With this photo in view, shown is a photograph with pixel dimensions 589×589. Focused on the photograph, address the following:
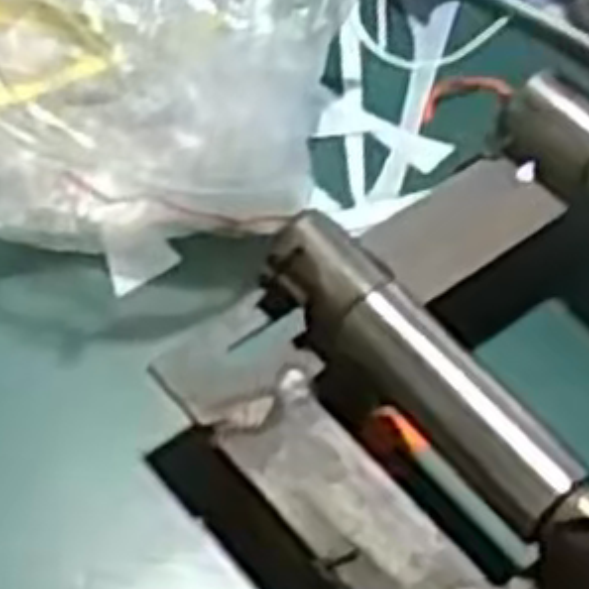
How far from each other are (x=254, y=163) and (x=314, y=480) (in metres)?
0.099

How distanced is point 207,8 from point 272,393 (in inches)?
5.22

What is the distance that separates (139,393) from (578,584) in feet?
0.445

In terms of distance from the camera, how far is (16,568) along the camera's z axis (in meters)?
0.404

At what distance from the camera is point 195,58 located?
421mm

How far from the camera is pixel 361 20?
50.6 centimetres

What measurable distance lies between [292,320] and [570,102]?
4.21 inches

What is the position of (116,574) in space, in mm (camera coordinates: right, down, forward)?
(-48, 74, 400)

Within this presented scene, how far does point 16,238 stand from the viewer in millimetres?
451

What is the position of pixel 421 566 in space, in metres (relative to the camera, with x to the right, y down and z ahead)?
(0.031, 0.066, 0.371)

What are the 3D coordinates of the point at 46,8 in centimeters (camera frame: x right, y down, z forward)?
(-7.0, -8.1, 41.8)

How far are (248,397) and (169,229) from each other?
7.5cm

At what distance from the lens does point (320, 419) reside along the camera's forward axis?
0.394 metres

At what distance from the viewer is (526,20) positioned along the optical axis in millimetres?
527

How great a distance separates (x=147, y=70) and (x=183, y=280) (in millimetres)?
71

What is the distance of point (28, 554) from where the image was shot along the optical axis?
0.407m

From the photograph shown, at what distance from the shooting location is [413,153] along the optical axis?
489 millimetres

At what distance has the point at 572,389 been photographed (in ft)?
1.485
